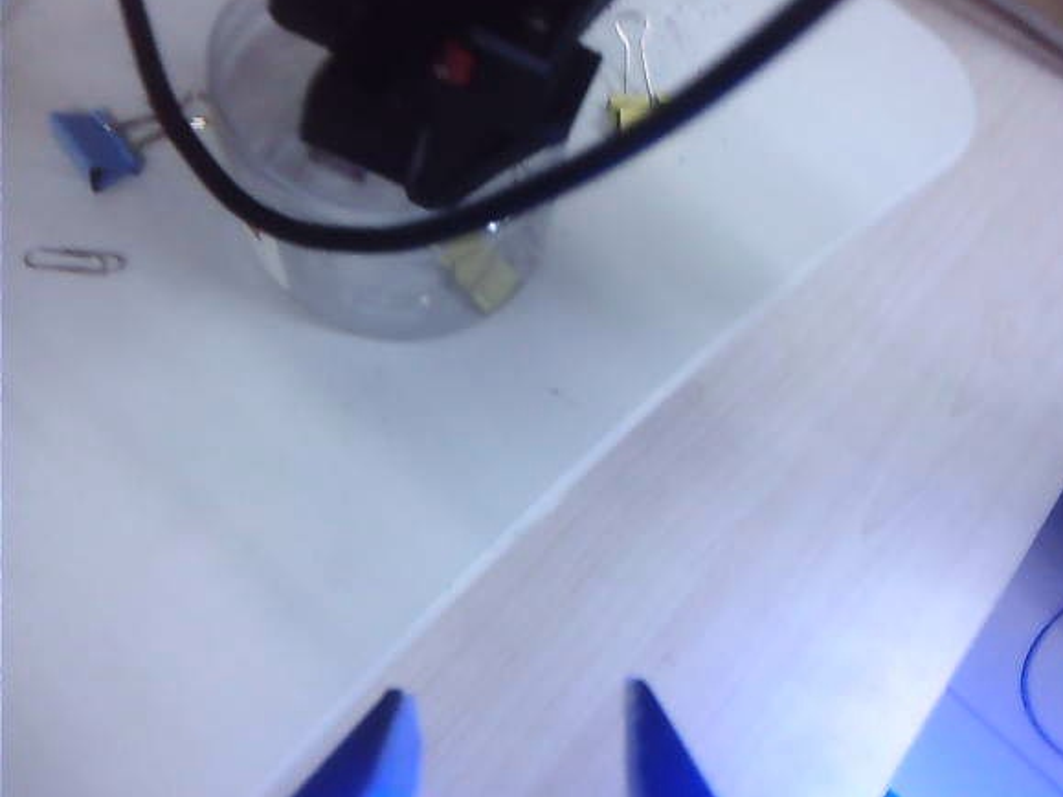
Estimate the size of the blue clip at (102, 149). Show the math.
True size ~ 2.7 cm
Edges: (75, 111), (123, 178)
Size in the image = sqrt((123 - 75)**2 + (178 - 111)**2) = 82 px
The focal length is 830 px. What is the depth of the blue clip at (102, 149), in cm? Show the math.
Depth = focal length * true size / size in the image = 830 * 2.7 / 82 = 27.3 cm
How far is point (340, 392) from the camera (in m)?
0.257
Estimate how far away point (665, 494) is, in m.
0.328
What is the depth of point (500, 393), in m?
0.268
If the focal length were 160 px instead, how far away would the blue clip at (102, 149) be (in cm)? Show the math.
Depth = focal length * true size / size in the image = 160 * 2.7 / 82 = 5.3 cm
